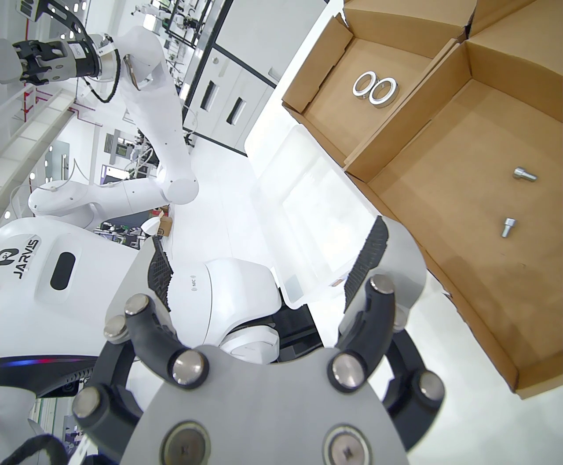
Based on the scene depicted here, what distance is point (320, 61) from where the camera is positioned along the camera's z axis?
1.594 feet

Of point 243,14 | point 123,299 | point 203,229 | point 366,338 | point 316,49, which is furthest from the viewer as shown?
point 203,229

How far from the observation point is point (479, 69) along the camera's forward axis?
23.9 centimetres

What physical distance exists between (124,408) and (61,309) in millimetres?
367

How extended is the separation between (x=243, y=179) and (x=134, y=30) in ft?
6.979

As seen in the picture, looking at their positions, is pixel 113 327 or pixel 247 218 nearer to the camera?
pixel 113 327

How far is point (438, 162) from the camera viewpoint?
0.943ft

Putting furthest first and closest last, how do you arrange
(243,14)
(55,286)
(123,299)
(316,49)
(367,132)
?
1. (243,14)
2. (316,49)
3. (367,132)
4. (55,286)
5. (123,299)

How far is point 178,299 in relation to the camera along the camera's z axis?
1.409 feet

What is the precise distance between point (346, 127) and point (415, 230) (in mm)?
258

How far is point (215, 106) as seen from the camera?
2.975ft

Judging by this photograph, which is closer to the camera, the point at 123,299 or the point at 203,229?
the point at 123,299

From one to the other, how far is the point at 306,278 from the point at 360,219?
15.8 centimetres

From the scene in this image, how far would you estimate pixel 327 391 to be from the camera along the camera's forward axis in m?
0.053

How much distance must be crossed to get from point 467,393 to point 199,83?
109.7cm

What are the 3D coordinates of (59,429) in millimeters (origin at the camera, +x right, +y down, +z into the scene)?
(-2790, 2740, 2388)

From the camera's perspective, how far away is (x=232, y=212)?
2.543 meters

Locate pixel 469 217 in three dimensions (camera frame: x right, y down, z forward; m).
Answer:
(0.249, -0.007, 0.247)

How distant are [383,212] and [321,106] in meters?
0.355

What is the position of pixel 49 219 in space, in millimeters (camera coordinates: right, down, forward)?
(-403, -7, 368)

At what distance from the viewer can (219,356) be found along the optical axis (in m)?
0.058

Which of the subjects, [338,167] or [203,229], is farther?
[203,229]

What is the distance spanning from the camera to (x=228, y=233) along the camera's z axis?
8.280 feet
